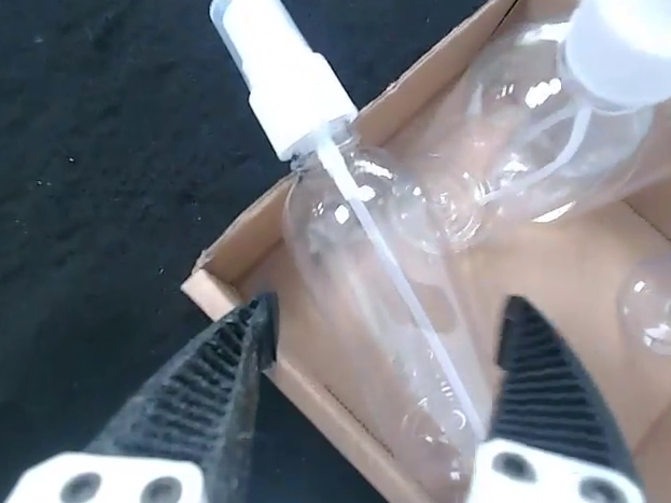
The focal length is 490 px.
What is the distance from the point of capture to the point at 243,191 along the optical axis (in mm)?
183

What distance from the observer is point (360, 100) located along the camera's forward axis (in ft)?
0.63

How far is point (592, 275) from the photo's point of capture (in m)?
0.19

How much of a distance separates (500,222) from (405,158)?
43mm

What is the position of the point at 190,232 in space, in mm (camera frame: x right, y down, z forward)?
(-53, -7, 179)

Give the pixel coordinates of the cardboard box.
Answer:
(217, 281)

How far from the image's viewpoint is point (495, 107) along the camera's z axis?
0.19 metres

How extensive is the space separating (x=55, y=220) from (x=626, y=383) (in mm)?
216

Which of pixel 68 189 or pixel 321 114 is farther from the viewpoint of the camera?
pixel 68 189

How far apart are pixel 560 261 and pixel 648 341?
1.71 inches

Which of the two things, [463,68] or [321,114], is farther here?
[463,68]

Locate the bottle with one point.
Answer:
(369, 283)

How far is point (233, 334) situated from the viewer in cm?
11.3

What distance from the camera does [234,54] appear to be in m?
0.13

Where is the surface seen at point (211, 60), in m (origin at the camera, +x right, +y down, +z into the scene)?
(-0.049, -0.075, 0.192)

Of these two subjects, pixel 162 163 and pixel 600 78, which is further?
pixel 162 163

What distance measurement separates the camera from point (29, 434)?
16.4 cm

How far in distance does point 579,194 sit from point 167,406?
0.16m

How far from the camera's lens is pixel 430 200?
185mm
